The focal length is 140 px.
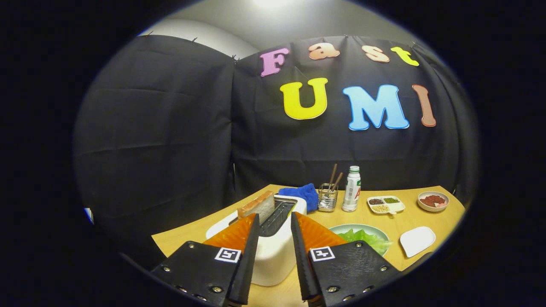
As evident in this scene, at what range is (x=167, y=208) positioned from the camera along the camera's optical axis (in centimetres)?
59.7

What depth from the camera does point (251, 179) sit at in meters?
0.97

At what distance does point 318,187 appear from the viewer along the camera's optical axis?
0.75m

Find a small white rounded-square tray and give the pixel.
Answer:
[417,241]

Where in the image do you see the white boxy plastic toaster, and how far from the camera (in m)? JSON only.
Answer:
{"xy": [273, 252], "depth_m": 0.117}

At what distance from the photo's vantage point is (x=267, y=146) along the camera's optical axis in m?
0.87

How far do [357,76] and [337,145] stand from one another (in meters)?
0.49

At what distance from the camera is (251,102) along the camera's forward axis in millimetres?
889

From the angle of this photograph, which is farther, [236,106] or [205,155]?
[236,106]

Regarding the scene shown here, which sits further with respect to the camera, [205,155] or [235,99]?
[235,99]

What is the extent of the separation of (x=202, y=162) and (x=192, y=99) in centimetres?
49.3

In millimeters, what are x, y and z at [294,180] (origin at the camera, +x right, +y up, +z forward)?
(104, -146, 814)

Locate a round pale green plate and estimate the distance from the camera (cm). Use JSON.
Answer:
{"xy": [358, 227], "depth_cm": 30.7}

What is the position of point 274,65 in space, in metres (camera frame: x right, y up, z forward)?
(-0.018, 0.766, 0.781)

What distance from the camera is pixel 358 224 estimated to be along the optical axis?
0.31m

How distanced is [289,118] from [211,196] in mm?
788

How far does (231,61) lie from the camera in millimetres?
884

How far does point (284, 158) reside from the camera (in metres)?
0.82

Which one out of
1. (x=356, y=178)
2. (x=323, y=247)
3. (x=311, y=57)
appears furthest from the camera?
(x=311, y=57)

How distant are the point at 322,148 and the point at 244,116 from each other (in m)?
0.59
